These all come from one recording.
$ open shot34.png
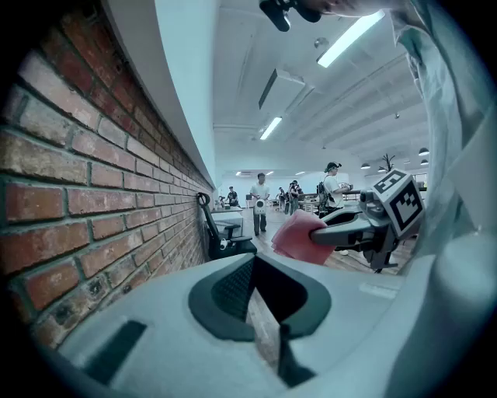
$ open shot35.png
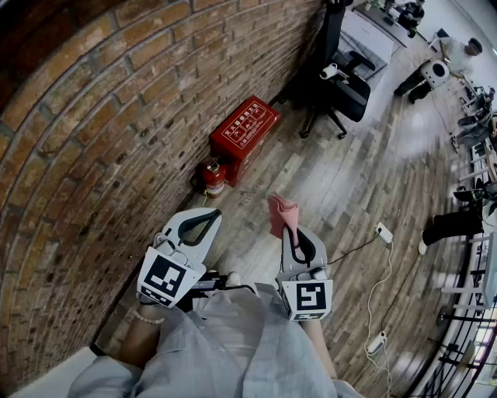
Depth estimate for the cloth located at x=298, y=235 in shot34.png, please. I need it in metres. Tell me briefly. Close to 0.19 m.
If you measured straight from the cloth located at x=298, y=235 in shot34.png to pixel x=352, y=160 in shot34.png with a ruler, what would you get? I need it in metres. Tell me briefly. Looks like 7.01 m.
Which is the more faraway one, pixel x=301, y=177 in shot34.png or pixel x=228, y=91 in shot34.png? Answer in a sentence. My answer is pixel x=301, y=177 in shot34.png.
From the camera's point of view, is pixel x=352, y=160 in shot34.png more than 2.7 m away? Yes.
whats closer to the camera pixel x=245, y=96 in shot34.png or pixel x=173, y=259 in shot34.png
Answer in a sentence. Pixel x=173, y=259 in shot34.png is in front.
